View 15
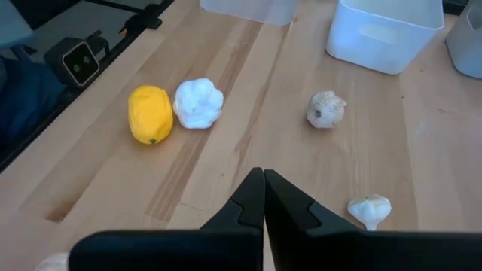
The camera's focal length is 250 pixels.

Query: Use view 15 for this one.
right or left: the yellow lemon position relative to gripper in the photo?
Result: left
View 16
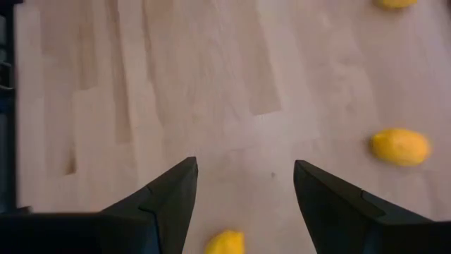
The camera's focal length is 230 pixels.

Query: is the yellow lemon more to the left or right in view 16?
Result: right
